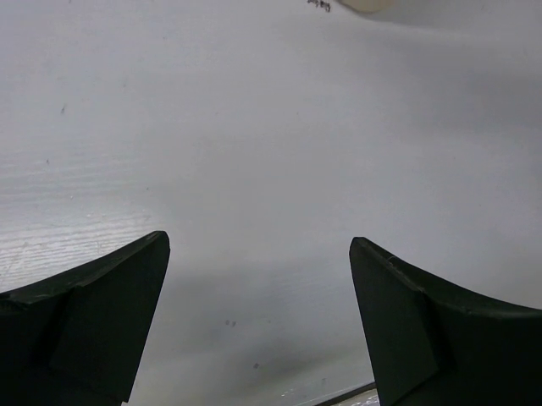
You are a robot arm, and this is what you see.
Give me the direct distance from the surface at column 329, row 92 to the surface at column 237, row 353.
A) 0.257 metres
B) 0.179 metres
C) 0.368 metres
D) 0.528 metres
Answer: A) 0.257 metres
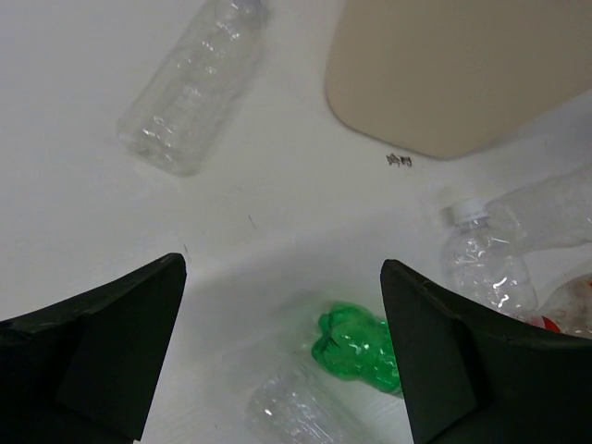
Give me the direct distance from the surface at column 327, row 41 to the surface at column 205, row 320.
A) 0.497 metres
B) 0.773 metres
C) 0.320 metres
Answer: C) 0.320 metres
